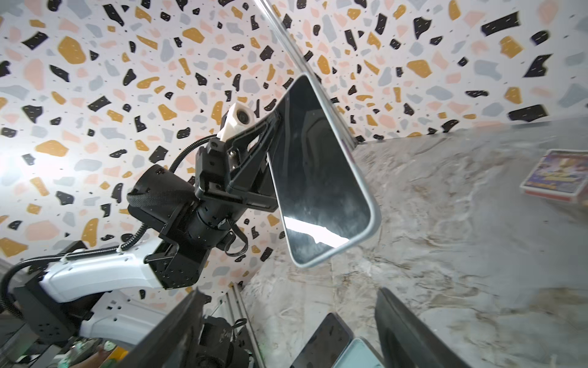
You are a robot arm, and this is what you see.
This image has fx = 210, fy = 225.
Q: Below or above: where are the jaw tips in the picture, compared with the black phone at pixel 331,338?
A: above
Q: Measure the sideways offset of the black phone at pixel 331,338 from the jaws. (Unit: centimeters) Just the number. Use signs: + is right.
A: 8.3
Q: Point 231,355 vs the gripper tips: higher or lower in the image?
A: lower
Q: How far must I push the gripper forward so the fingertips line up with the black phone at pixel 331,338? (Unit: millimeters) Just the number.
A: 164
